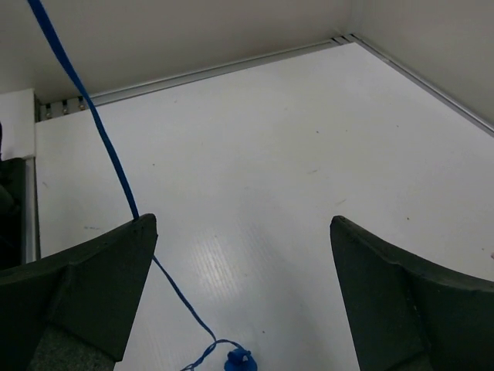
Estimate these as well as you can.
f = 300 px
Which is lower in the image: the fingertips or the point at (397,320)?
the point at (397,320)

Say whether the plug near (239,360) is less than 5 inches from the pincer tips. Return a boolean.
false

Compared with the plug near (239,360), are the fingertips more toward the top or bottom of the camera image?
top

